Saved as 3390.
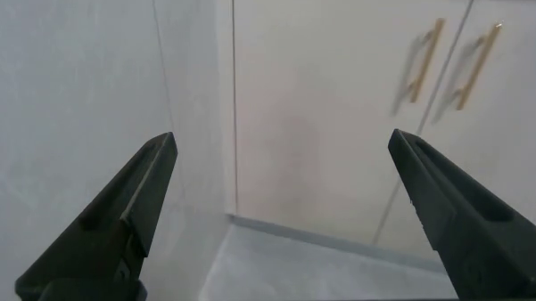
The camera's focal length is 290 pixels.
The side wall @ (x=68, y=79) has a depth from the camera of 294 millimeters.
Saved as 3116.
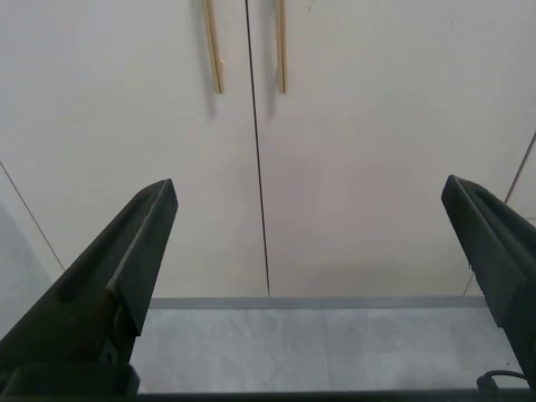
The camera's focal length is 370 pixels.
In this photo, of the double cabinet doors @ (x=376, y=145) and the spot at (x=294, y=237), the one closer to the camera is the double cabinet doors @ (x=376, y=145).
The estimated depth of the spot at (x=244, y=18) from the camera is 441 millimeters.
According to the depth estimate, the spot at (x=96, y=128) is 544 millimeters from the camera.
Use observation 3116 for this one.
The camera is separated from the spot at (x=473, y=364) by 740 millimeters.
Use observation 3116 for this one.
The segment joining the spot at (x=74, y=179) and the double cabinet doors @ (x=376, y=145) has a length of 480 millimeters.
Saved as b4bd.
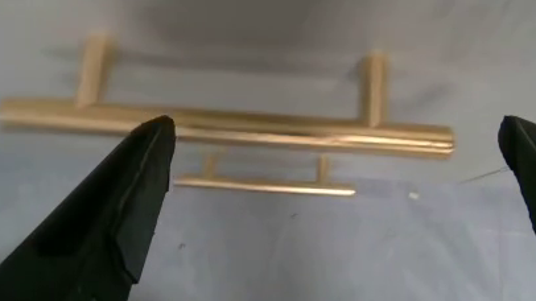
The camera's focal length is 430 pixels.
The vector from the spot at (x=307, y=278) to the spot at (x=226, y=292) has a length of 103 millimeters.
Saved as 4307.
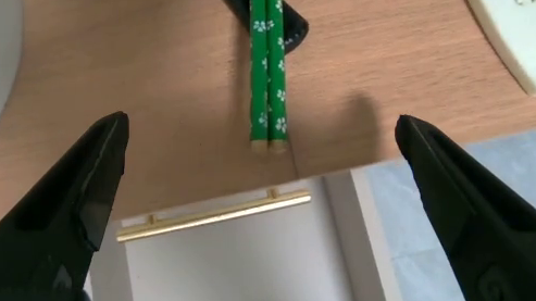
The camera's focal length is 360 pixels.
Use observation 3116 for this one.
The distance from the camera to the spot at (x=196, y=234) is 666 millimeters.
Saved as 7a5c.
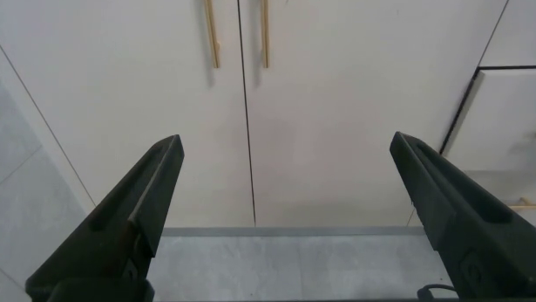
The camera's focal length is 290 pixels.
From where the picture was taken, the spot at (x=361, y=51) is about 479 millimeters away.
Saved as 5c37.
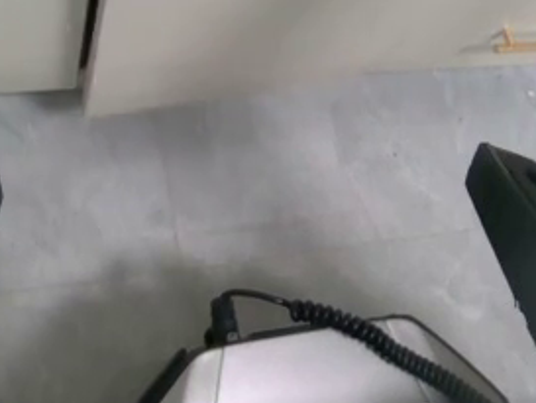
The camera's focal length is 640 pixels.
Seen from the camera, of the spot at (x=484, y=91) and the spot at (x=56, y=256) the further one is the spot at (x=484, y=91).
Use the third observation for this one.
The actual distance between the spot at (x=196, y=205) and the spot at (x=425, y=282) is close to 311 millimeters.
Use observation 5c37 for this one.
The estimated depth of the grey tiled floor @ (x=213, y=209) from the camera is 912 millimeters.
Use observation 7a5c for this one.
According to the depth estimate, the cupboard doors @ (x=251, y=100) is 535 millimeters from the camera.
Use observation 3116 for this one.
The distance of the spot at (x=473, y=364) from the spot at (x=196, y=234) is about 629 millimeters.
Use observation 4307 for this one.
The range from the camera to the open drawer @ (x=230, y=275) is 546 millimeters.
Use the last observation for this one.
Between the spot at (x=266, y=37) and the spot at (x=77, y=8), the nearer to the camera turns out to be the spot at (x=77, y=8).
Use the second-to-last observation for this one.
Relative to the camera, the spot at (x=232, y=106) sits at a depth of 544 millimeters.
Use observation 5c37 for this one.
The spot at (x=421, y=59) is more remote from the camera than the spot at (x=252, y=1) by 252 millimeters.
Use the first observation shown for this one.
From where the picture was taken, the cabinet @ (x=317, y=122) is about 659 millimeters away.
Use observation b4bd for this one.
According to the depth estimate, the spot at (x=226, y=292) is 562 millimeters from the camera.
